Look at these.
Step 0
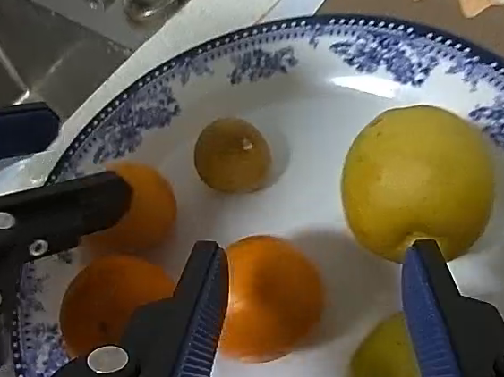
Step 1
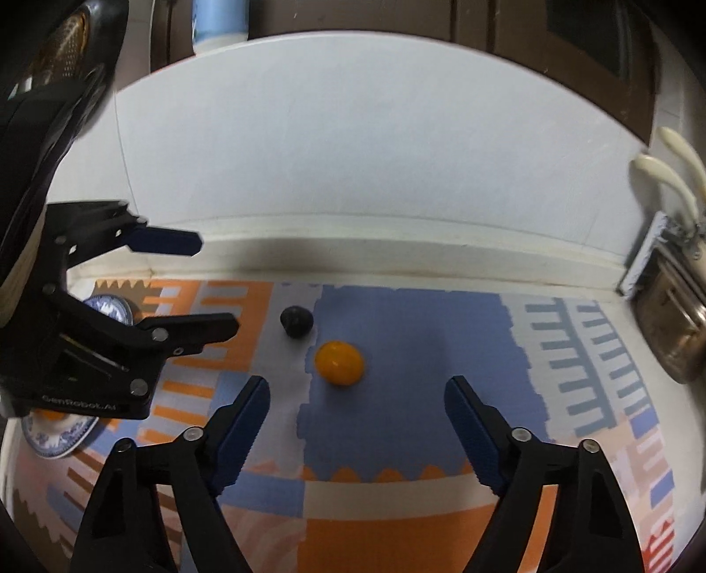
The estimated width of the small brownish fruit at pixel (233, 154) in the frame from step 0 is 2.9 cm.
